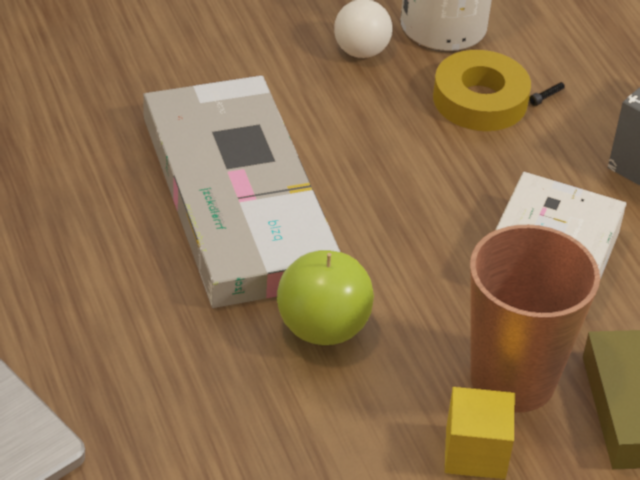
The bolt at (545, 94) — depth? That's 1.34 meters.
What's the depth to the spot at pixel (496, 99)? The spot at pixel (496, 99) sits about 1.31 meters away.
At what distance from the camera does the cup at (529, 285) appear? Looks like 1.13 meters.
